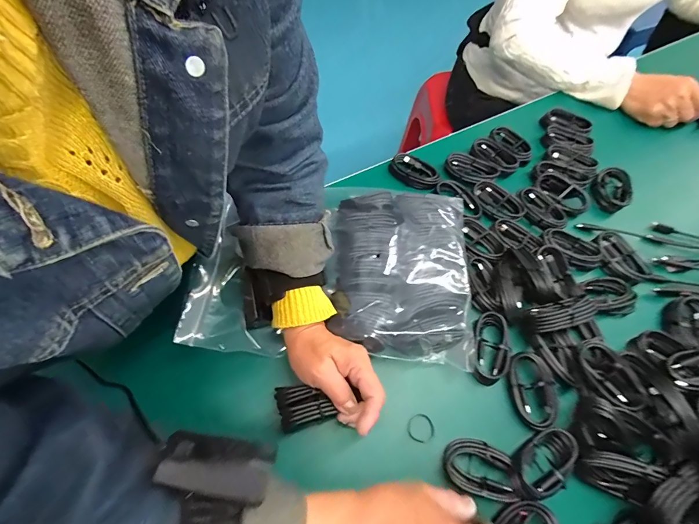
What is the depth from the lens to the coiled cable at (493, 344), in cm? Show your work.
Edges: (492, 311), (491, 385)
Real size across the view ≈ 8.2 cm
Apparent size = √((492 − 491)² + (385 − 311)²) = 74 px
Focal length ≈ 350 px
Distance from the camera = focal length × real size / apparent size = 350 × 8.2 / 74 = 38.8 cm
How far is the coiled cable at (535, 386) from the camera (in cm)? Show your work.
Edges: (517, 352), (548, 427)
Real size across the view ≈ 8.4 cm
Apparent size = √((548 − 517)² + (427 − 352)²) = 81 px
Distance from the camera = focal length × real size / apparent size = 350 × 8.4 / 81 = 36.3 cm
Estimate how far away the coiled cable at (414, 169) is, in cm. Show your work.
Edges: (390, 160), (437, 184)
Real size across the view ≈ 7.6 cm
Apparent size = √((437 − 390)² + (184 − 160)²) = 53 px
Distance from the camera = focal length × real size / apparent size = 350 × 7.6 / 53 = 50.2 cm
